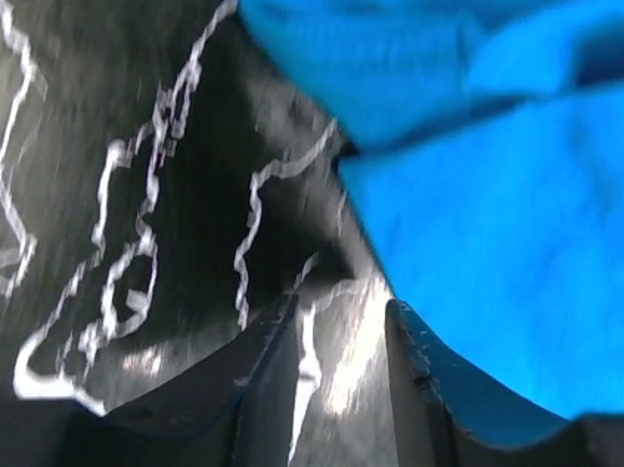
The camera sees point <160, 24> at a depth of 12.7cm.
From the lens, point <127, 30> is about 12.5cm away.
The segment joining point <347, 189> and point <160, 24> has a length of 5.8cm.
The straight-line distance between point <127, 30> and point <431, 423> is 10.2cm.
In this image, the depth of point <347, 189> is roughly 14.9cm.
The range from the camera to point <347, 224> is 15.5cm.
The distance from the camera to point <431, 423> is 7.4cm.
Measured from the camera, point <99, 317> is 14.3cm away.
